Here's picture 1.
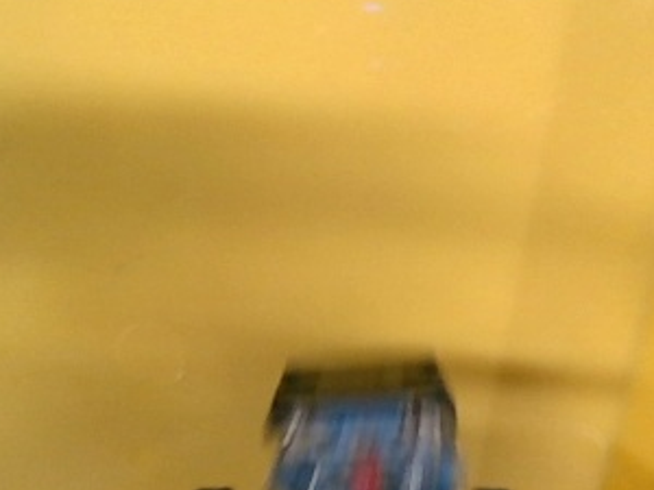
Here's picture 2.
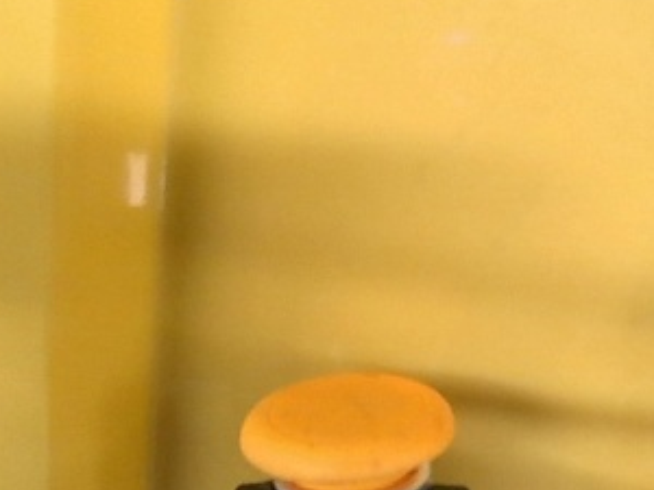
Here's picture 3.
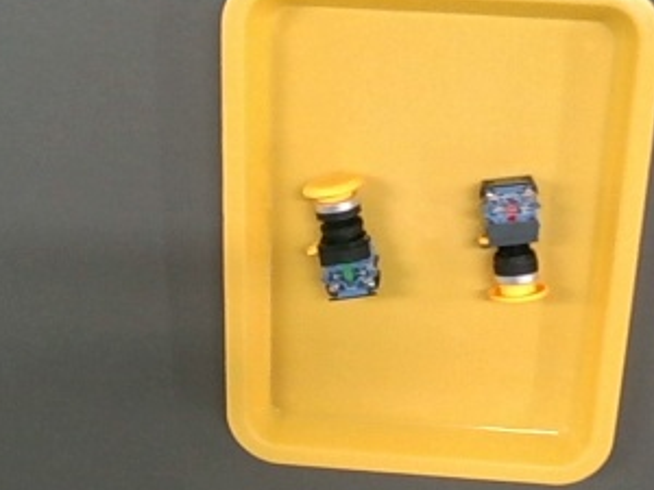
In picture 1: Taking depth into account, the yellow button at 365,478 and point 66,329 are 7.8 cm apart.
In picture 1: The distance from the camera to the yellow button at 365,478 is 16.3 cm.
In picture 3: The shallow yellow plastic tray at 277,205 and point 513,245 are 15.9 cm apart.
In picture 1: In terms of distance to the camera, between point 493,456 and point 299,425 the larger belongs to point 493,456.
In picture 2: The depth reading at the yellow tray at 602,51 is 15.8 cm.
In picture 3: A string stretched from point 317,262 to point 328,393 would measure 9.8 cm.
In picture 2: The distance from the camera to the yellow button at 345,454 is 14.6 cm.
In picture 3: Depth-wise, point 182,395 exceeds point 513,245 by 9.5 cm.
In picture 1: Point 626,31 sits 16.5 cm from the camera.
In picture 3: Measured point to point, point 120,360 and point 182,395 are 5.1 cm apart.
